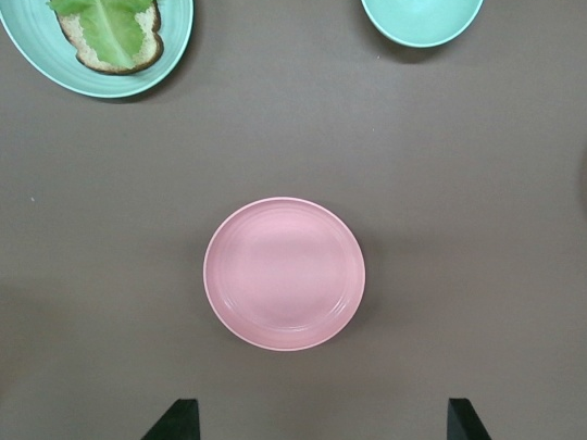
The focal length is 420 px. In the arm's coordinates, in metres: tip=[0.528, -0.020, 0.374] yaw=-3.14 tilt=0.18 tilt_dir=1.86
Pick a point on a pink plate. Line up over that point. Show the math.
Pink plate: pixel (285, 273)
Where the gripper would land: (327, 222)
Gap right in the picture ≈ -0.056 m
Gap up in the picture ≈ -0.066 m
Picture right, in the arm's axes = (cos(yaw), sin(yaw)) = (cos(-3.14), sin(-3.14)) = (-1.000, -0.002)
Picture up, in the arm's axes = (-sin(yaw), cos(yaw)) = (0.002, -1.000)
Move = gap right · picture right + gap up · picture up = -0.056 · (-1.000, -0.002) + (-0.066) · (0.002, -1.000) = (0.056, 0.066) m
New position = tip + move = (0.528, -0.020) + (0.056, 0.066) = (0.584, 0.046) m
Distance to move = √(0.056² + 0.066²) = 0.087 m
Lined up to begin with (within 0.02 m)? 0.087 ≥ 0.02, so no
